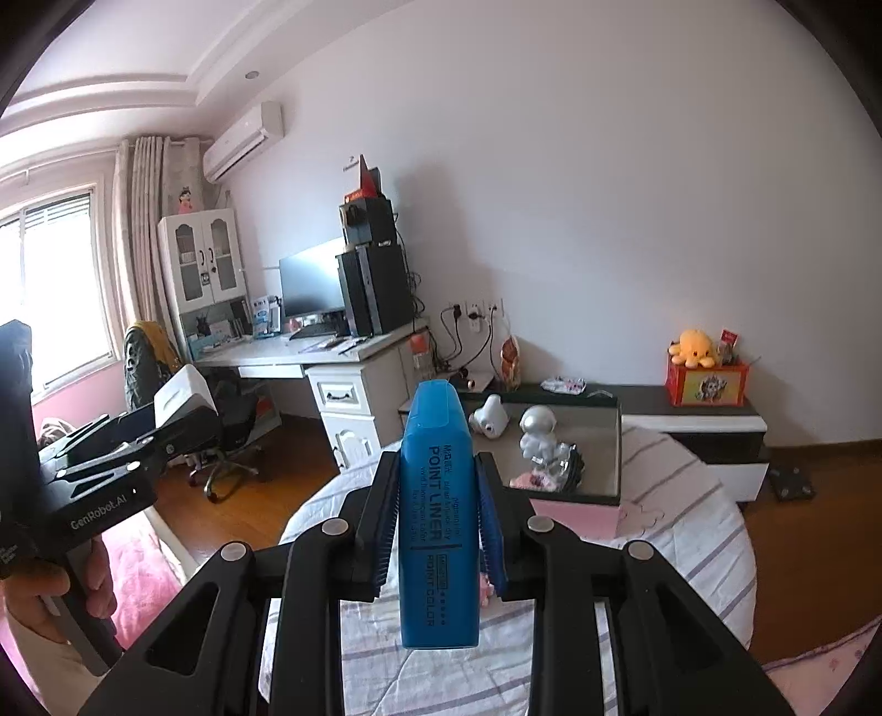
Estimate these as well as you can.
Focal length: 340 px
nearest pick (the orange plush, the white toy):
white toy
further back: the low cabinet or the blue highlighter:
low cabinet
the white toy span across (inches):
2.2
measured depth of the pink box (inches):
11.6
